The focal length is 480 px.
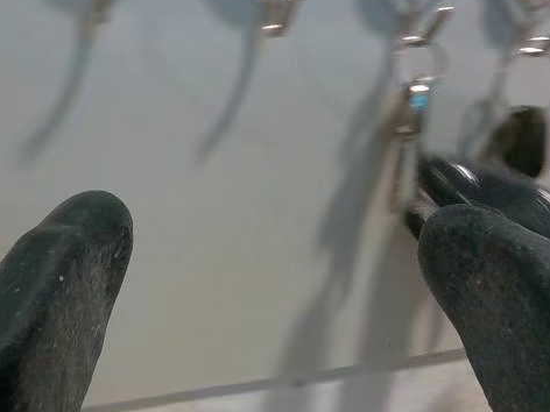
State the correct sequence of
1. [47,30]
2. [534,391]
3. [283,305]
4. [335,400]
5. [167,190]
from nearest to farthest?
[534,391], [47,30], [167,190], [283,305], [335,400]

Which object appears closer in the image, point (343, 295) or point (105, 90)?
point (105, 90)

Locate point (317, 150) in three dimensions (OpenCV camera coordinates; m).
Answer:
(0.018, -0.023, 0.200)

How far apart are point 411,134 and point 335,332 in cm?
10.1

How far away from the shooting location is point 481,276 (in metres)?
0.08

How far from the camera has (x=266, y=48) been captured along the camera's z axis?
7.04 inches

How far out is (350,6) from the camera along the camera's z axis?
18.4 centimetres

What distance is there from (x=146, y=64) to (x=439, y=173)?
127mm

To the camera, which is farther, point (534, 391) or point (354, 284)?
point (354, 284)

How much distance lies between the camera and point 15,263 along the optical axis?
0.07 metres

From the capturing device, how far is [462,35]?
0.670 ft

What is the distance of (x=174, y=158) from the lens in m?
0.18

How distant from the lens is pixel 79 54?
0.517ft

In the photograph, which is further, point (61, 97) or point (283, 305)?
point (283, 305)

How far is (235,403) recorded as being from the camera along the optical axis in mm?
232

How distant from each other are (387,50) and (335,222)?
0.08 metres

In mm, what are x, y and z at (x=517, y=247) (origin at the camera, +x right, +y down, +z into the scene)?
(38, 6, 77)

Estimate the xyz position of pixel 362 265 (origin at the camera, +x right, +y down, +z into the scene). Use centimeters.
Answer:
(4.1, 2.8, 22.7)

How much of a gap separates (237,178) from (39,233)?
12.1 centimetres

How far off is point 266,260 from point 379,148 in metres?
0.07

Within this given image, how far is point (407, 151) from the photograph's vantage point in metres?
0.21

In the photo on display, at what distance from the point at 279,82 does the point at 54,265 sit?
13.6cm

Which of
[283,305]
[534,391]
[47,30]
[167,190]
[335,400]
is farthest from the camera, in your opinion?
[335,400]
